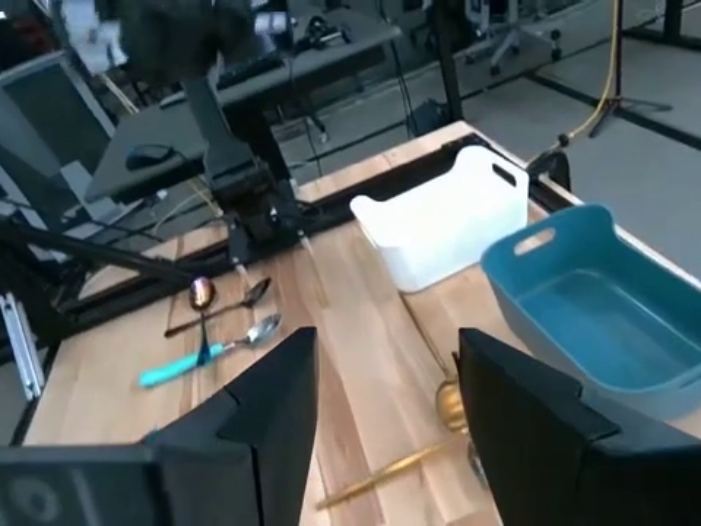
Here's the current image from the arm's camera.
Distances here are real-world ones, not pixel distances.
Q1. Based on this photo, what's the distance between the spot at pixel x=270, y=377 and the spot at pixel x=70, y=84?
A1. 212.6 cm

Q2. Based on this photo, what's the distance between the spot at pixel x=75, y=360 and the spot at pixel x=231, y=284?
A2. 25.1 cm

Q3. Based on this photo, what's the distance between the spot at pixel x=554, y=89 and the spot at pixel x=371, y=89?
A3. 137.1 cm

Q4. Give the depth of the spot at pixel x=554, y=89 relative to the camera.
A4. 276.6 cm

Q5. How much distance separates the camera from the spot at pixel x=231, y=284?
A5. 71.2 cm

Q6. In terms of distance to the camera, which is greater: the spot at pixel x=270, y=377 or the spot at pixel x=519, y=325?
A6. the spot at pixel x=519, y=325

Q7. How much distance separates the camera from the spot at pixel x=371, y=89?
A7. 361.4 cm

